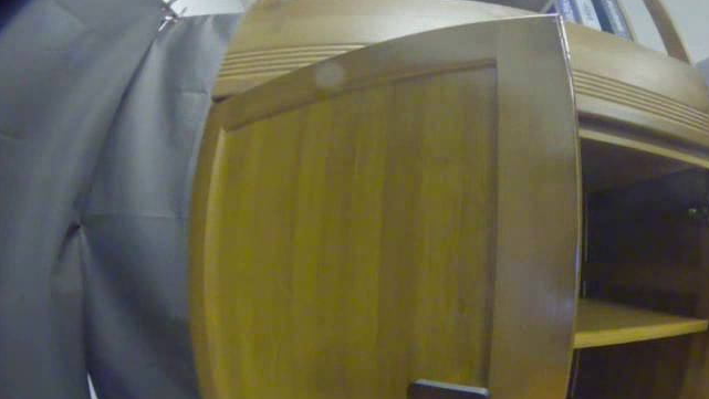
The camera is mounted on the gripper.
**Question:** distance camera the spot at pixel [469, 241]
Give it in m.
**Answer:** 0.138 metres.

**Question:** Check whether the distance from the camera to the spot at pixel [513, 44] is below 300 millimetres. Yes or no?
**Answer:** Yes.

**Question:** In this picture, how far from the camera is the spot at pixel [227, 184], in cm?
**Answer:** 21.7 centimetres.

